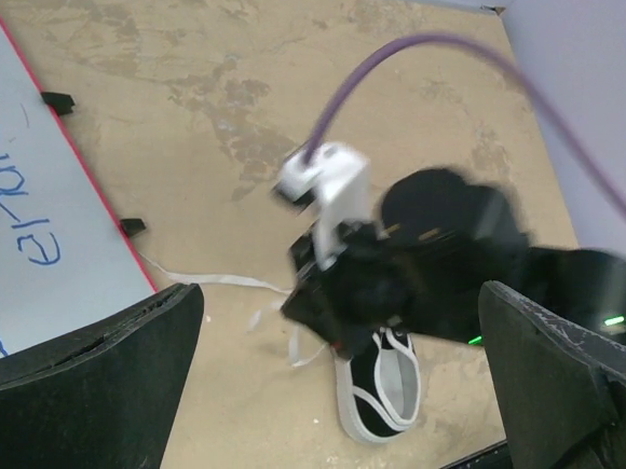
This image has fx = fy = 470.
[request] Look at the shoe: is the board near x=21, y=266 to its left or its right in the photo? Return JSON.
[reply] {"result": "left"}
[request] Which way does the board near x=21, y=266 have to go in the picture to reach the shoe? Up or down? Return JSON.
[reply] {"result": "down"}
